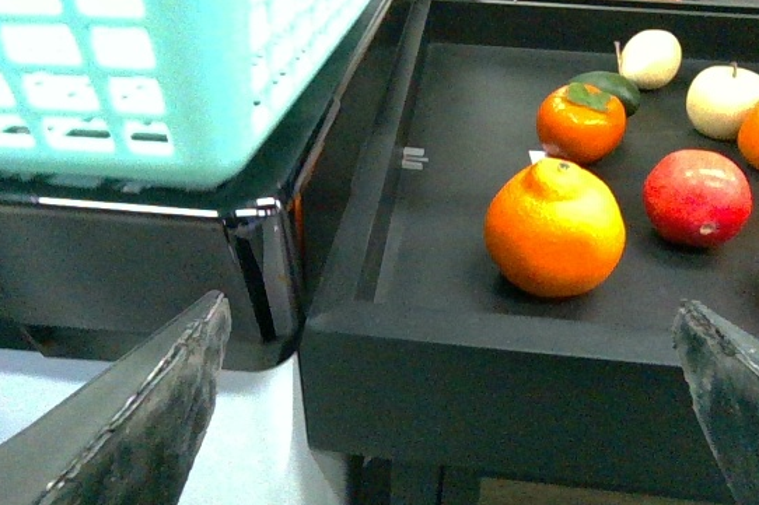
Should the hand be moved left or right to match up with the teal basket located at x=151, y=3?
It's left for the teal basket located at x=151, y=3.

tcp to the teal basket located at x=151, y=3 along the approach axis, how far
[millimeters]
Approximately 79 millimeters.

